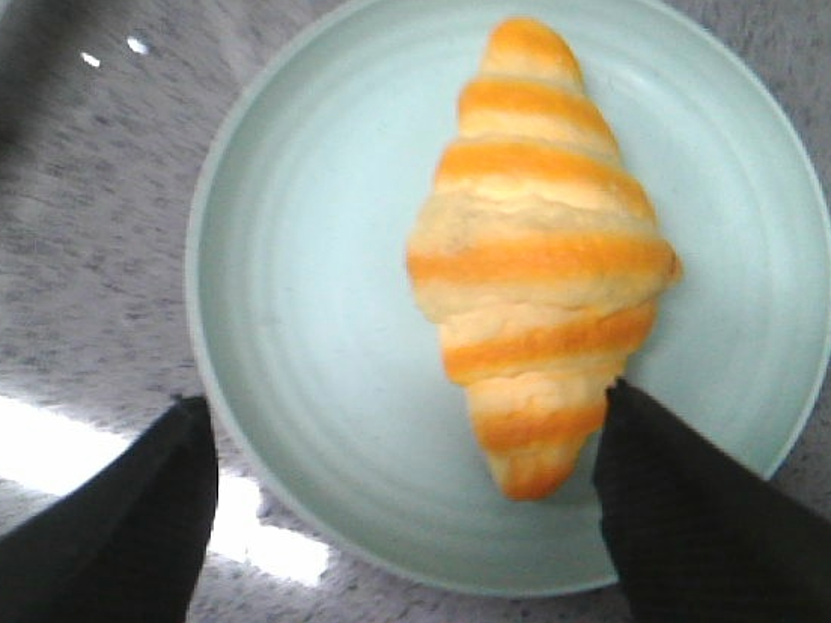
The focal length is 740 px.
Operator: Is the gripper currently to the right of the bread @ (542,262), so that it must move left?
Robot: No
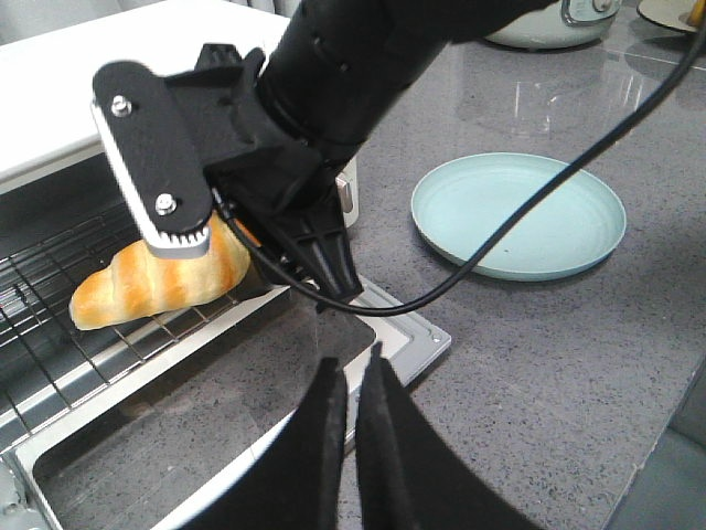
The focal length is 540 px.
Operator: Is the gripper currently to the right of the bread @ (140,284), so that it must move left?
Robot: Yes
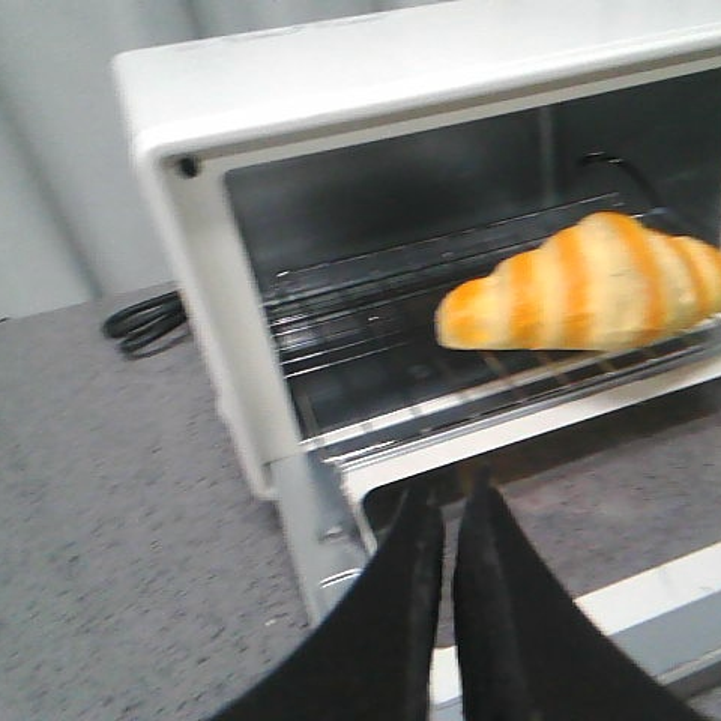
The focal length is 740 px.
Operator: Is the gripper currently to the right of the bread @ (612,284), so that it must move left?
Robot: No
